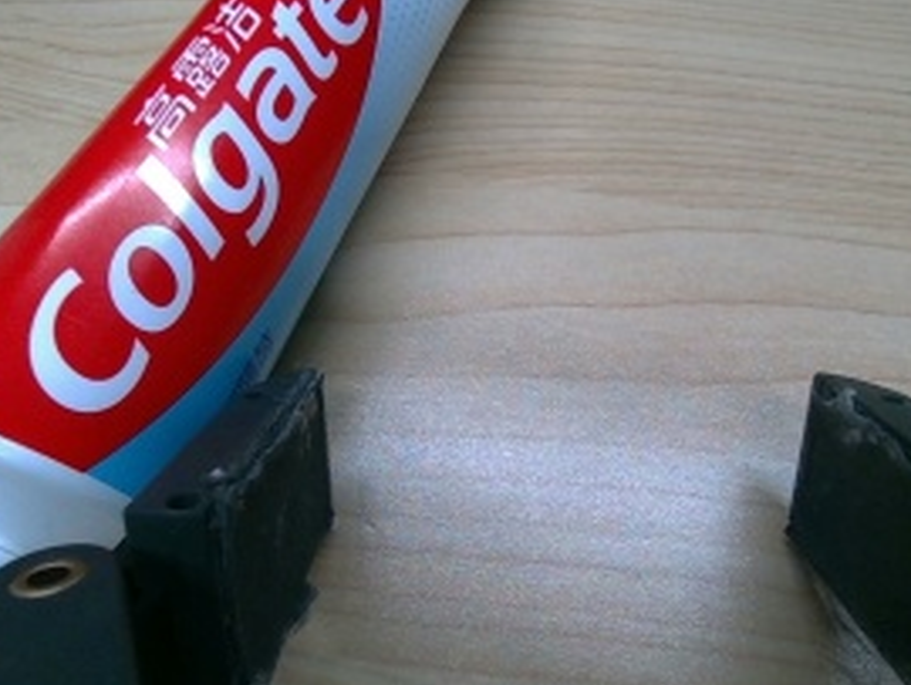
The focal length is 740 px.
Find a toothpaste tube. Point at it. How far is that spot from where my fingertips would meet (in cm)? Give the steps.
Where the fingertips would meet: pixel (559, 440), depth ≈ 11.2 cm
Toothpaste tube: pixel (123, 312), depth ≈ 8.1 cm
Ahead = object depth − fingertip depth = 8.1 − 11.2 = -3.1 cm
Right of the fingertips ≈ -5.1 cm
Down from the fingertips ≈ -1.6 cm
Straight-line distance = √(ahead² + right² + down²) = √((-3.1)² + (-5.1)² + (-1.6)²) = 6.2 cm
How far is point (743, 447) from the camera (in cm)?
11.3
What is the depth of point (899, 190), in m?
0.138
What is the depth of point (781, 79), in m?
0.152
